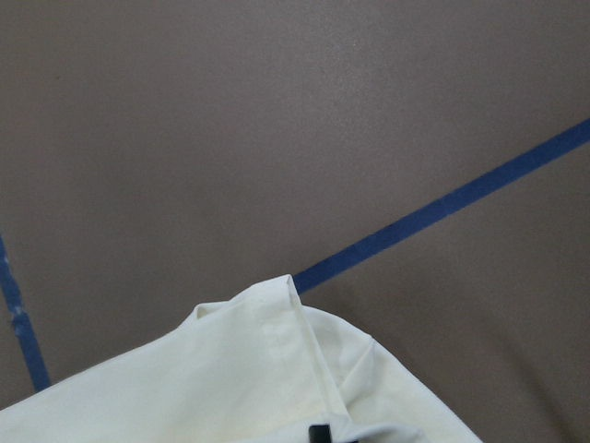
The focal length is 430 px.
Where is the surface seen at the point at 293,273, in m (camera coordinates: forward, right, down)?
(0.220, -0.001, 0.028)

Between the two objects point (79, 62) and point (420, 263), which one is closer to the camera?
point (420, 263)

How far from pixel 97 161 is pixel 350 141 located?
0.490 feet

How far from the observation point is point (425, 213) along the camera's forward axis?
216 millimetres

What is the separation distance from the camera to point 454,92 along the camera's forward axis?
0.745 ft

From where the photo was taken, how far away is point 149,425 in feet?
0.681

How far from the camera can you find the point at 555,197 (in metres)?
0.208

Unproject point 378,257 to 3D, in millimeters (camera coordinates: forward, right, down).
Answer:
(215, 41, 19)

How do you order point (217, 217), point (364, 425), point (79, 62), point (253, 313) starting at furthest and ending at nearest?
point (79, 62) → point (217, 217) → point (253, 313) → point (364, 425)

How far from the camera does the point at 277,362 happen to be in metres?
0.201

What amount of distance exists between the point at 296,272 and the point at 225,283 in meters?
0.038

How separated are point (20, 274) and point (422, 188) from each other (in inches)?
9.07

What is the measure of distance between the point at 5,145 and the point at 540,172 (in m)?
0.309

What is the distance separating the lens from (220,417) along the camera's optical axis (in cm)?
20.2

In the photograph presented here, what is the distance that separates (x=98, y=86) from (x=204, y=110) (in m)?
0.073

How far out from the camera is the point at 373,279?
0.213 metres

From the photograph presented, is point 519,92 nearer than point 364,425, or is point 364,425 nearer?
point 364,425

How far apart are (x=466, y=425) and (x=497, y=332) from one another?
4.6 centimetres

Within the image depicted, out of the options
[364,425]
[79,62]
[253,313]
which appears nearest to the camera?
[364,425]

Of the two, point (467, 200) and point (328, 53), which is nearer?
point (467, 200)

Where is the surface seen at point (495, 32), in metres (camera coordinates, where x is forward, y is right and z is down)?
(0.231, 0.108, -0.102)

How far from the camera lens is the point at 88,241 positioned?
24.3 cm

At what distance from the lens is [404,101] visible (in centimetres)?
23.1
